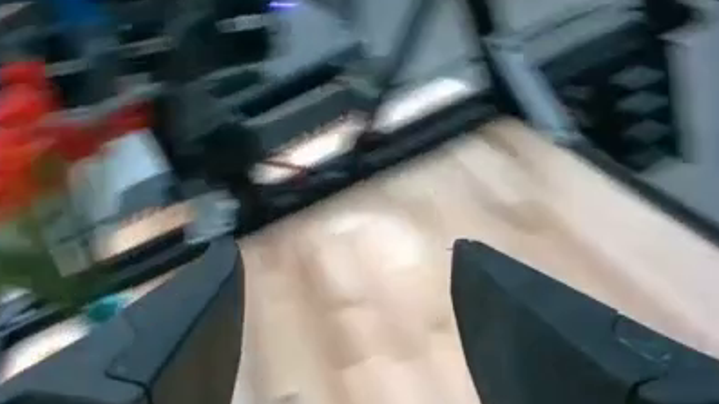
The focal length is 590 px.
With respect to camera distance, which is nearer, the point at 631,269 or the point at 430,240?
the point at 631,269

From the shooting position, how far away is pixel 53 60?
1.355ft

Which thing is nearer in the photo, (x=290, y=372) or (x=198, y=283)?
(x=198, y=283)

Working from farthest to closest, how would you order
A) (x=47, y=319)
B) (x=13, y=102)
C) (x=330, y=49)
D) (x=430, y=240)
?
1. (x=330, y=49)
2. (x=47, y=319)
3. (x=430, y=240)
4. (x=13, y=102)

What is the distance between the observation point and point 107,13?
0.414 meters

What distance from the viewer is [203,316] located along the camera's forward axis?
7.4cm

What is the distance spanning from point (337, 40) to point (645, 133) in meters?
0.541

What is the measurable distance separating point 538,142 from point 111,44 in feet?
1.610

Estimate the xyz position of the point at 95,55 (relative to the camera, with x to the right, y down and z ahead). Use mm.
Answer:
(-194, -108, 406)

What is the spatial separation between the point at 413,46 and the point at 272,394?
1.393 feet

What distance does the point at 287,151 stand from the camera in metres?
0.888

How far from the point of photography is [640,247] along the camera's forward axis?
20.73 inches

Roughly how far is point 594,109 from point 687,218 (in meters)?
0.312

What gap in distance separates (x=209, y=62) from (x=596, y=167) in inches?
16.40

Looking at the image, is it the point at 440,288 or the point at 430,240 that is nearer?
the point at 440,288

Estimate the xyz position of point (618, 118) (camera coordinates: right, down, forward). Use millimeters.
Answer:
(347, -114, 824)

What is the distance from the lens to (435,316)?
1.780 feet

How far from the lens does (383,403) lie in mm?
484

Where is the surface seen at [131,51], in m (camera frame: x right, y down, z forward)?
(-0.172, -0.113, 0.419)

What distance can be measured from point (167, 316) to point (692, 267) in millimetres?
509

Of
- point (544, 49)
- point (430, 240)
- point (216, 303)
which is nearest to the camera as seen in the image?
point (216, 303)

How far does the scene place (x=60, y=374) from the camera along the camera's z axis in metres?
0.058

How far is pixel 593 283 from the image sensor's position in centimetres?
51.3
